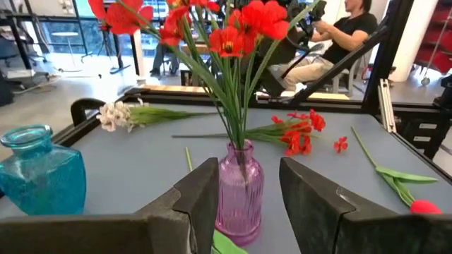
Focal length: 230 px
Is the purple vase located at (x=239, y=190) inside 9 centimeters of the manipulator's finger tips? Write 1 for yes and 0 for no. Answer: 0
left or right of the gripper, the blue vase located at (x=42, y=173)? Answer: Left.
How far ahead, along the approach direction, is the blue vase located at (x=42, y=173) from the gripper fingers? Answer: Roughly 12.7 centimeters.
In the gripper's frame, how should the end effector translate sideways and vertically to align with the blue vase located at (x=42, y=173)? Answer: 22.2 centimeters left; 7.9 centimeters down.
